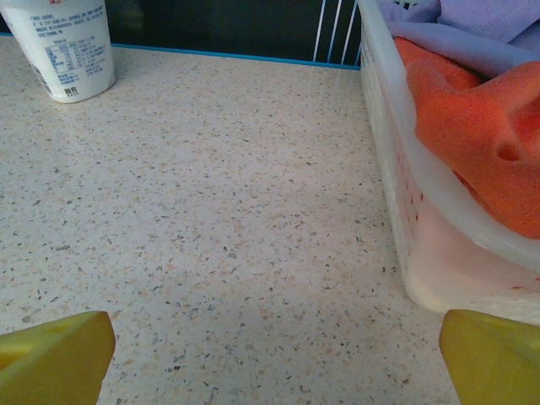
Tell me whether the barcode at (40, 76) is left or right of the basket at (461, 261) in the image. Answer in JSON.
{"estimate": "left"}
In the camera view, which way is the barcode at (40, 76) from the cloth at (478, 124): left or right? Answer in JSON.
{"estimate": "left"}
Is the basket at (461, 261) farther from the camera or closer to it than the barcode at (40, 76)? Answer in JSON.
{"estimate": "closer"}
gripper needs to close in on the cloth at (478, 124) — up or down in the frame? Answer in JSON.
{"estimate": "up"}
